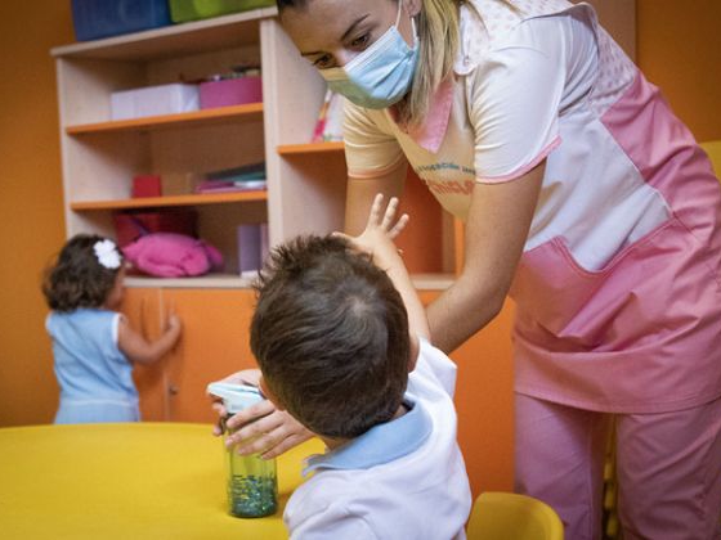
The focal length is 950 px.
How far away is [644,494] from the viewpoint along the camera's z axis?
134 cm

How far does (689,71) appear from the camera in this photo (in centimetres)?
266

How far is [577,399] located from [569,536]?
0.24 meters

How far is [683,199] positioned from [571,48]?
0.90ft

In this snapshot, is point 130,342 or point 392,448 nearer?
point 392,448

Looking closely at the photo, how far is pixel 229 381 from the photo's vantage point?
1.20 m

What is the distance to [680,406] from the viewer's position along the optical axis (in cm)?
130

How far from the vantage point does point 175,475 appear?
1.39 m

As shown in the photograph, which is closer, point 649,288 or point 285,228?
point 649,288

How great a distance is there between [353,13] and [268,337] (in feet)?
1.61

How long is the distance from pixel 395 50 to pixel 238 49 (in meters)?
2.21

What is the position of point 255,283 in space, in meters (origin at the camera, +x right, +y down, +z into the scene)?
(-0.11, 0.01, 0.98)

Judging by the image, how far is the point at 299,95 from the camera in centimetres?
292

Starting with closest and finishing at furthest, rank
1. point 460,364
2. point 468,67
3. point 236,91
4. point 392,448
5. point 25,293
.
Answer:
point 392,448 < point 468,67 < point 460,364 < point 236,91 < point 25,293

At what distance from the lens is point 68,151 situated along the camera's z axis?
10.9 ft

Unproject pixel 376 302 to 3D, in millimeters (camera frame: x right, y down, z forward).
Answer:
(15, 31, 886)

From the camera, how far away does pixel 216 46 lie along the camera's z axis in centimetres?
333

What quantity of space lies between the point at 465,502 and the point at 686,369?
0.50m

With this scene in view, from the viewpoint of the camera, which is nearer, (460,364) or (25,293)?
(460,364)

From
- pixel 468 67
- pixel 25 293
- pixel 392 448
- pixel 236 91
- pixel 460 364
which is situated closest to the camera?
pixel 392 448

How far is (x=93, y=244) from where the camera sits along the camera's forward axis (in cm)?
313

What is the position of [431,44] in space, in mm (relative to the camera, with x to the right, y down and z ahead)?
(94, -299, 1258)

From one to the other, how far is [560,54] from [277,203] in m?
1.75
